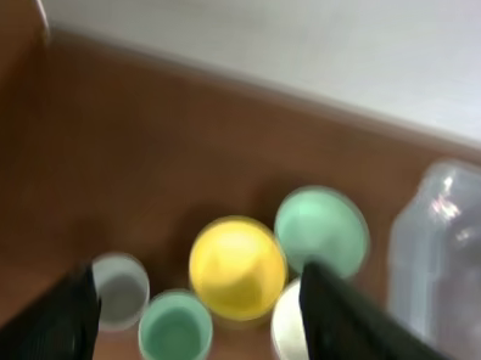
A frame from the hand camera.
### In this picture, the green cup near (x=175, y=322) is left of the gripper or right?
Hmm, left.

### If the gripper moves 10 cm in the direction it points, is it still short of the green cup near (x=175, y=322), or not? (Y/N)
Y

